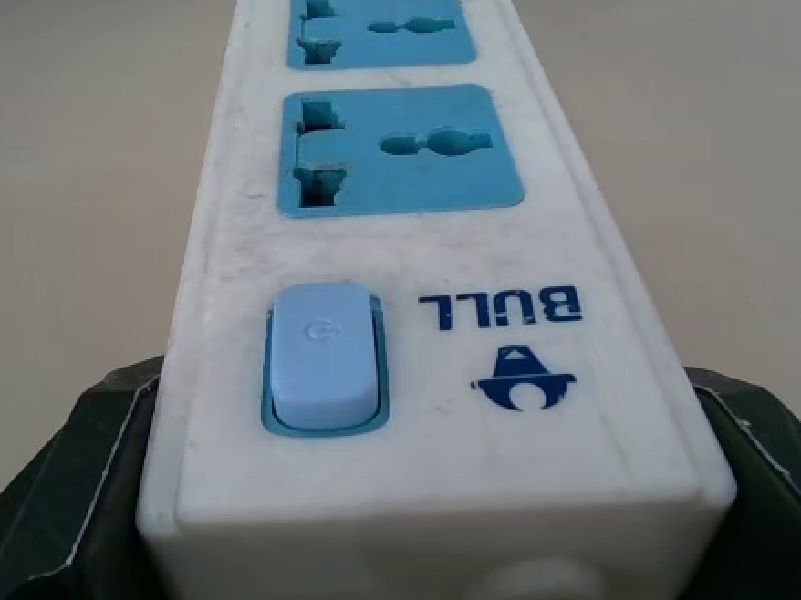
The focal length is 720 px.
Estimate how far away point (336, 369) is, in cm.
6.8
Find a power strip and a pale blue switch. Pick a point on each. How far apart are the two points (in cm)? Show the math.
Power strip: pixel (429, 444), depth: about 6.6 cm
Pale blue switch: pixel (325, 380), depth: about 6.8 cm
Difference across the image: about 1.1 cm
Depth difference = 6.8 - 6.6 = 0.2 cm
Distance = sqrt(difference across the image^2 + depth difference^2) = sqrt(1.1^2 + 0.2^2) = 1.1 cm
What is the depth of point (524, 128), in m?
0.10
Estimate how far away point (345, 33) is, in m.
0.13
